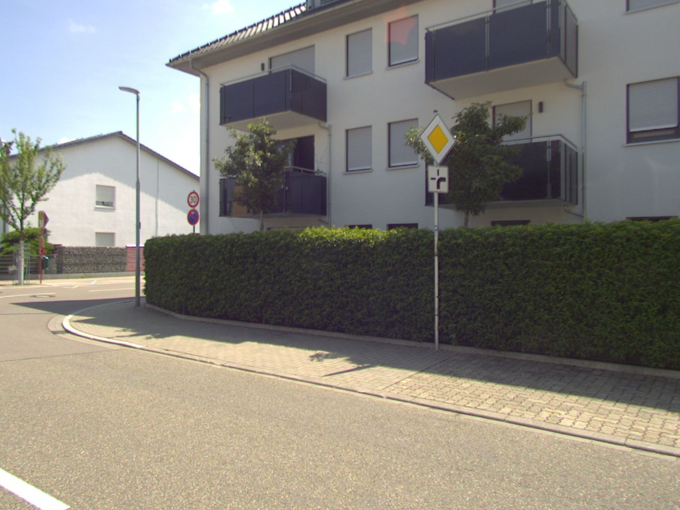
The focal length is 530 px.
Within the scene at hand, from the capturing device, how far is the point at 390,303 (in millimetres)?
9092

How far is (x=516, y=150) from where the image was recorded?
9399mm

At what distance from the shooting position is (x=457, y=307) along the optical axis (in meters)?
8.46

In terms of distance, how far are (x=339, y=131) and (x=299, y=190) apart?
2278 mm

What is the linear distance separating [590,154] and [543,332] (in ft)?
19.6

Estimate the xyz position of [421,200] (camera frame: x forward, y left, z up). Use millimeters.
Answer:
(14187, -2127, 1395)

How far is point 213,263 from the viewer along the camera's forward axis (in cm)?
1145

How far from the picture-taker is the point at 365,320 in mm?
9299

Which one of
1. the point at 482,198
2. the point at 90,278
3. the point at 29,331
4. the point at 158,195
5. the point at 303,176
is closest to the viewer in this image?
the point at 482,198

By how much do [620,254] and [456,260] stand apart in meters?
2.17

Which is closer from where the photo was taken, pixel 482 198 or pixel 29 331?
pixel 482 198

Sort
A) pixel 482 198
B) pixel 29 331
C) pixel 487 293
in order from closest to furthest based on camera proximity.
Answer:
1. pixel 487 293
2. pixel 482 198
3. pixel 29 331

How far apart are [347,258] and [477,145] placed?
287cm

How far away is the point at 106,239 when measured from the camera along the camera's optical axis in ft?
104

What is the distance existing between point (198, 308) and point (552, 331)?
7355 millimetres

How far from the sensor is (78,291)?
20666mm

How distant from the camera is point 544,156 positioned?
10.9 metres

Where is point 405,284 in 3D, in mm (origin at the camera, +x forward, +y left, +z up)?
(8926, -1070, -474)

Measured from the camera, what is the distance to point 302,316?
32.9 ft

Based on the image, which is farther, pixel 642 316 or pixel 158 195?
pixel 158 195

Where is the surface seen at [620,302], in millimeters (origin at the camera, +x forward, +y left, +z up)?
(7258, -3618, -592)

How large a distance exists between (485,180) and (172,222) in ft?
101
